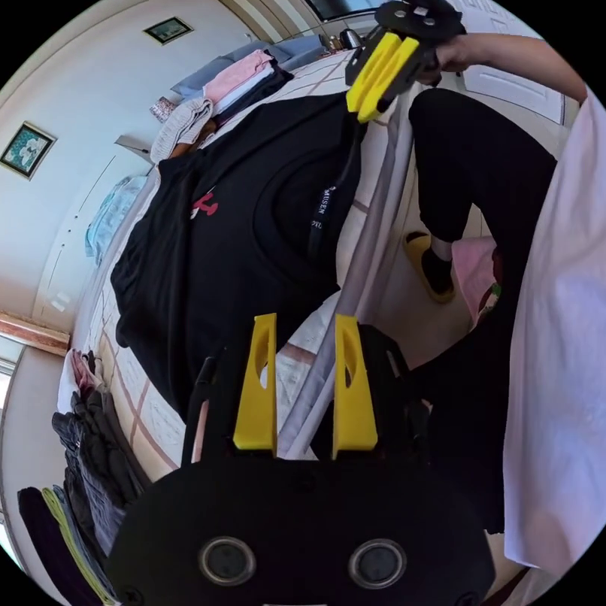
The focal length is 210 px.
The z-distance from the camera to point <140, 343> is 207 mm.
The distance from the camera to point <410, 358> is 578 mm.
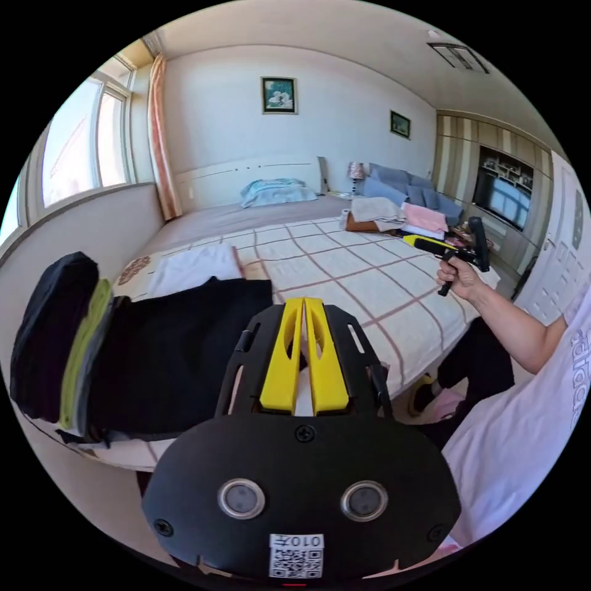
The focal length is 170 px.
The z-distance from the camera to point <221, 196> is 1689 mm.
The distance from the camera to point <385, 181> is 1938 mm.
